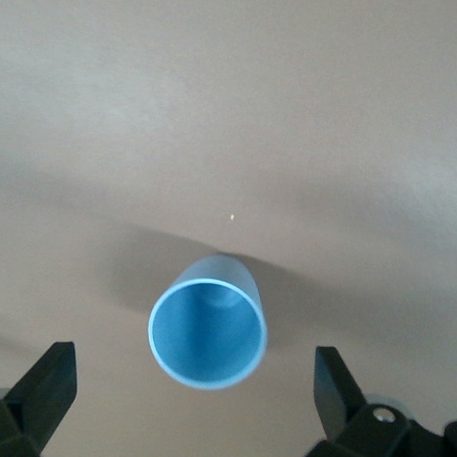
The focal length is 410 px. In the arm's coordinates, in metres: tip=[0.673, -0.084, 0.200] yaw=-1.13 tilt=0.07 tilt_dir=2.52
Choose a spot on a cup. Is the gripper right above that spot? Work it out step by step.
Cup: at (208, 328)
Where the gripper would land: (218, 276)
Error right in the picture ≈ -0.012 m
Error up in the picture ≈ -0.056 m
Picture right, in the arm's axes = (cos(yaw), sin(yaw)) = (cos(-1.13), sin(-1.13)) = (0.427, -0.904)
Picture up, in the arm's axes = (-sin(yaw), cos(yaw)) = (0.904, 0.427)
Move = error right * picture right + error up * picture up = -0.012 * (0.427, -0.904) + (-0.056) * (0.904, 0.427) = (-0.056, -0.013) m
Target = tip + move = (0.673, -0.084) + (-0.056, -0.013) = (0.617, -0.097) m
Distance to move = sqrt((-0.056)^2 + (-0.013)^2) = 0.057 m
Lined up (within 0.02 m)? 0.057 >= 0.02, so no
